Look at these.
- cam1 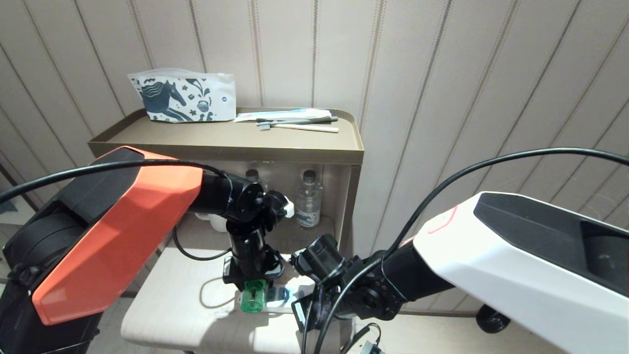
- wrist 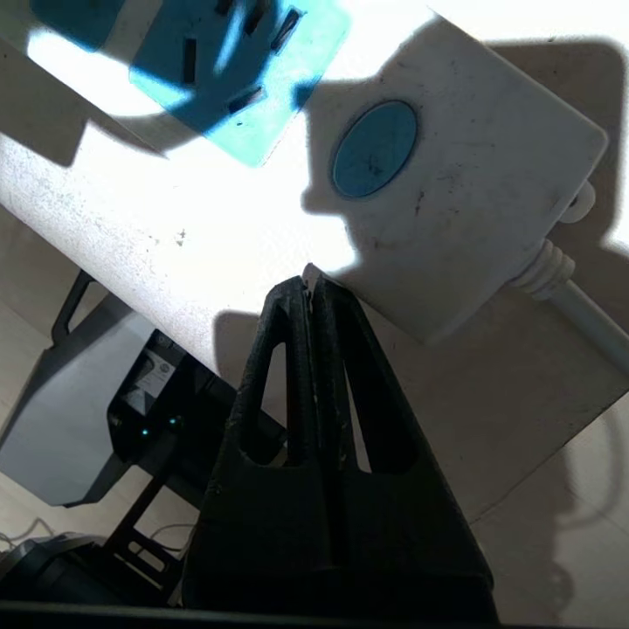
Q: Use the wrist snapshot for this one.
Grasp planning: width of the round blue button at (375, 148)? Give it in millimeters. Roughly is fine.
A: 14 millimetres
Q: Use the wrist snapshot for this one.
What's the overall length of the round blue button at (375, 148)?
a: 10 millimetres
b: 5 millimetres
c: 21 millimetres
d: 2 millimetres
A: c
